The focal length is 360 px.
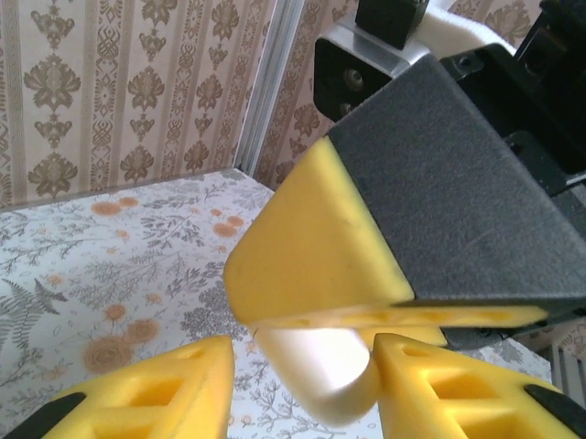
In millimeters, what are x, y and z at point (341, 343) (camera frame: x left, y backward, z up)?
(-10, -82, -28)

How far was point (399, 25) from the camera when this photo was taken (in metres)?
0.120

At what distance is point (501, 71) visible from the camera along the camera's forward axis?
0.273 feet

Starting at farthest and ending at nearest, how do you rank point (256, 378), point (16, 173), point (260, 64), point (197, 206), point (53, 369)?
point (260, 64) > point (197, 206) > point (16, 173) > point (256, 378) > point (53, 369)

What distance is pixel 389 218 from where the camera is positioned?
0.188 feet

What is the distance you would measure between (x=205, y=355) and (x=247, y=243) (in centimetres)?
2.6

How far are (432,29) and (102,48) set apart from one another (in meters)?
0.523

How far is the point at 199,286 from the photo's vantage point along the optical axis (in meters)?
0.464

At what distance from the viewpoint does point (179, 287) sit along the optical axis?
0.450 m

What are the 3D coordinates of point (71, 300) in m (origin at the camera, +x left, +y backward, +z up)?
(0.242, -0.381, -0.087)

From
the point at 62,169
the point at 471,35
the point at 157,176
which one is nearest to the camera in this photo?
the point at 471,35

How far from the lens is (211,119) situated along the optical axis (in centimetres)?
74.0

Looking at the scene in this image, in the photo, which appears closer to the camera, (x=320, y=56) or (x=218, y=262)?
(x=320, y=56)

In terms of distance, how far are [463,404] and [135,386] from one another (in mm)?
59

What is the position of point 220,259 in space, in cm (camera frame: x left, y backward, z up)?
(11.2, -52.6, -5.8)

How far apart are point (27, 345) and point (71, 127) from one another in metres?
0.326

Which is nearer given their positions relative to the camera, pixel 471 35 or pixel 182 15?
pixel 471 35

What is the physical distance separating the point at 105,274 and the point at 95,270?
0.014 meters

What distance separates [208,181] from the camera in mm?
729

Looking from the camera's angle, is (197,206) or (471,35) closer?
(471,35)

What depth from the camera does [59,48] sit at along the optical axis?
1.491 ft

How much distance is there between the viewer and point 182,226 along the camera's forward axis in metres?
0.567

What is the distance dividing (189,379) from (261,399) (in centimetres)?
32.6
